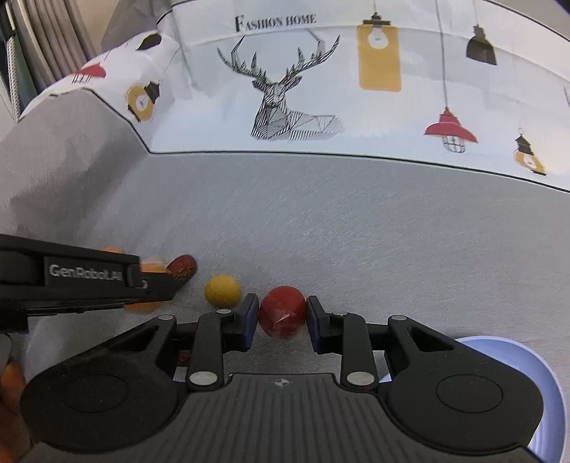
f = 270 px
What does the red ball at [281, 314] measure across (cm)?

~2.8 cm

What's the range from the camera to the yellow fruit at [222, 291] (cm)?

~19.5 cm

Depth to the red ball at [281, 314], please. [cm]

~13.1 cm

